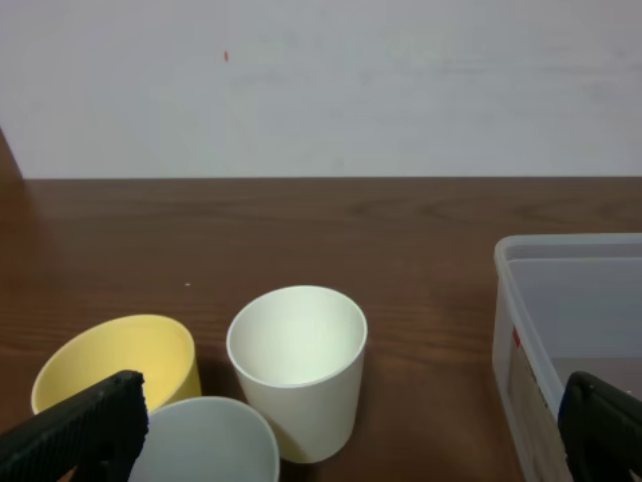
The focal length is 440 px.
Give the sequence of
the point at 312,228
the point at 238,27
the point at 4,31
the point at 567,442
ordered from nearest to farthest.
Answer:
the point at 567,442 → the point at 312,228 → the point at 238,27 → the point at 4,31

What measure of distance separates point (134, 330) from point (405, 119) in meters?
0.42

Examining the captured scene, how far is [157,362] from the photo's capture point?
27.1 centimetres

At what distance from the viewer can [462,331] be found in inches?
13.61

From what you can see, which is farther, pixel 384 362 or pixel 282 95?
pixel 282 95

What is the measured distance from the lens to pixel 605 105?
1.691ft

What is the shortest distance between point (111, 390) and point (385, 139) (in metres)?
0.53

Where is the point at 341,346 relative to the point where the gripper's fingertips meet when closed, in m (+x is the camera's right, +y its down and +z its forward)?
(0.008, 0.032, 0.177)

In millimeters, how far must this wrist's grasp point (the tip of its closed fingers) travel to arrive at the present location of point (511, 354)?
178

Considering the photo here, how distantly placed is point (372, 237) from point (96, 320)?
0.908 ft

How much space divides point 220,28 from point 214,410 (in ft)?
1.58

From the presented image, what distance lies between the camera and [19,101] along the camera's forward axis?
2.084 ft

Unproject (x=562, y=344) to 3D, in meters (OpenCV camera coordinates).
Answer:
(0.178, 0.076, 0.307)

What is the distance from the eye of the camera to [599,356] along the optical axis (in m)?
0.31

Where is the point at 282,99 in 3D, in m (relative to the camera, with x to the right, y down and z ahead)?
(-0.049, -0.184, 0.572)

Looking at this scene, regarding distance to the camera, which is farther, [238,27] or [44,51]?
[44,51]

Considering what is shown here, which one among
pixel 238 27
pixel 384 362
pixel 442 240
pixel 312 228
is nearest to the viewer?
pixel 384 362

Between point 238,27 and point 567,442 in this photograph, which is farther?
point 238,27

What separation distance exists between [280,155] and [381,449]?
43.9cm

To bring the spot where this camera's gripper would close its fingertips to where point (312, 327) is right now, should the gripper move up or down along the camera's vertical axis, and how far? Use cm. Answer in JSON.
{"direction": "down", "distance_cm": 2.2}

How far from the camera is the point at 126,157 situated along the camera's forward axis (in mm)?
656

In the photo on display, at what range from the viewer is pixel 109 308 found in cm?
40.4

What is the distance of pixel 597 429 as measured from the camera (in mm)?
78

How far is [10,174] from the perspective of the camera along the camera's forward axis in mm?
689

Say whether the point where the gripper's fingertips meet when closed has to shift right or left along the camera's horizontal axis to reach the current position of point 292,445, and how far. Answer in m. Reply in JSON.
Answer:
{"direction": "left", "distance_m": 0.021}

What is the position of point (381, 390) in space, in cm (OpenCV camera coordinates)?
(4.3, 10.5, 30.4)

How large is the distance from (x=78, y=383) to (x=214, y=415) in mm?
93
